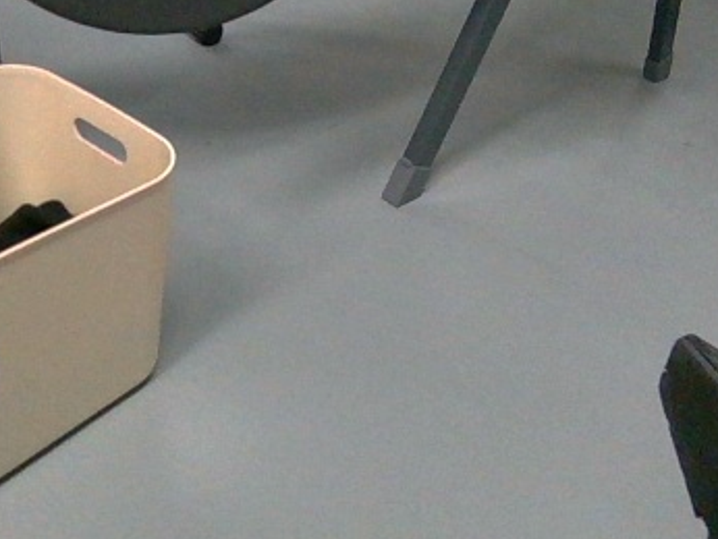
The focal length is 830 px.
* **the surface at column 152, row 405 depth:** 765 millimetres
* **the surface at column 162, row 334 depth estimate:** 840 millimetres
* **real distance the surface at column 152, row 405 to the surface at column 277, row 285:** 225 millimetres
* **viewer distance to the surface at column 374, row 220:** 1072 millimetres
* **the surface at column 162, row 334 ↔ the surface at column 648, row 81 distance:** 1096 millimetres
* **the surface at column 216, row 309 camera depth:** 886 millimetres
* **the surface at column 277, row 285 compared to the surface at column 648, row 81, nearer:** the surface at column 277, row 285
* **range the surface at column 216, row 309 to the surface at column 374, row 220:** 274 millimetres
